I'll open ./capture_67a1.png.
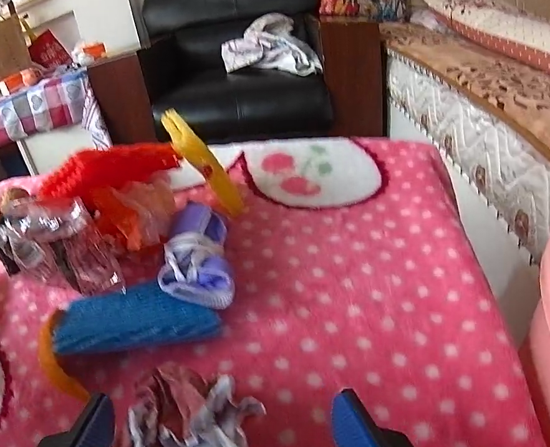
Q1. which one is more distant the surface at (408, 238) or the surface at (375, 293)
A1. Probably the surface at (408, 238).

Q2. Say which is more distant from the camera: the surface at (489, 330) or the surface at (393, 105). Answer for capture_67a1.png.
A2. The surface at (393, 105) lies farther out.

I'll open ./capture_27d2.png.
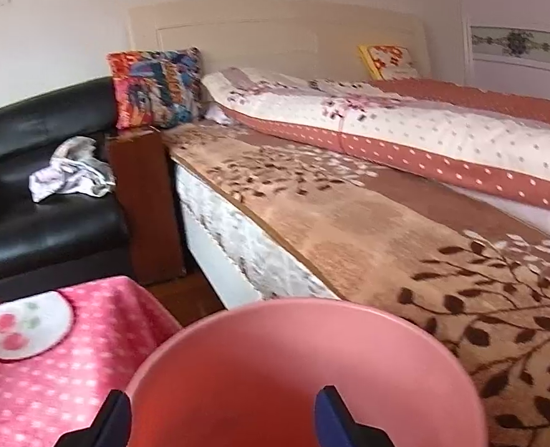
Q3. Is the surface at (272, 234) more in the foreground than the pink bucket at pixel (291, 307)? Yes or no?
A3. no

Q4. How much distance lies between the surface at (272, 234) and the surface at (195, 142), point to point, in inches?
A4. My estimate is 28.8 in.

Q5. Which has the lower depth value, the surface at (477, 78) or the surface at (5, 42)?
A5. Looks like the surface at (5, 42).

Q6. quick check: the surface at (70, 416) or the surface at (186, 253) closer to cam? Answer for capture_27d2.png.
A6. The nearer one is the surface at (70, 416).

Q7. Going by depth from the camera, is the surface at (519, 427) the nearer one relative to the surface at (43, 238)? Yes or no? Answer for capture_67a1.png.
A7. yes

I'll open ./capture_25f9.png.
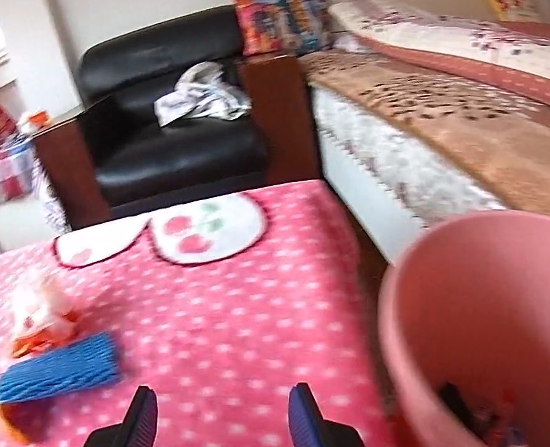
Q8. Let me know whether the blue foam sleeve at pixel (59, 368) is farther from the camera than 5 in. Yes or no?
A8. yes

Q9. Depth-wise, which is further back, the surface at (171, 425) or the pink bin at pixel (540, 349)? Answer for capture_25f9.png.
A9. Looks like the pink bin at pixel (540, 349).

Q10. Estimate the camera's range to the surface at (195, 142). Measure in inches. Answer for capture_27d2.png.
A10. I'd say 47.8 in.

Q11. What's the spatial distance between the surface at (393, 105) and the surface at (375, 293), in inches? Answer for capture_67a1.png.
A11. About 42.7 in apart.

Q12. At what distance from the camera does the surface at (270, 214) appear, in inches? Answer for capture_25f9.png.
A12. 14.5 in from the camera.

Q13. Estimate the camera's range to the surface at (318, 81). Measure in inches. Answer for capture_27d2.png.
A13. Approximately 64.7 in.

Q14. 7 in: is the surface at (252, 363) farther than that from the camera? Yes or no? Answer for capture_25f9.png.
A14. yes

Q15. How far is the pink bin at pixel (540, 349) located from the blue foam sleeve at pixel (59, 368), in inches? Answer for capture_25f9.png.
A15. About 15.3 in apart.

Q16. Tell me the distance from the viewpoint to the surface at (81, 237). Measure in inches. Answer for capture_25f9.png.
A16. Estimated at 15.6 in.

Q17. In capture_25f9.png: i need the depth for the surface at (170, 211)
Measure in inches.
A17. The surface at (170, 211) sits about 15.7 in away.

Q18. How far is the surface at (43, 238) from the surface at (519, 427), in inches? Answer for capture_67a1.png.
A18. Approximately 10.0 in.

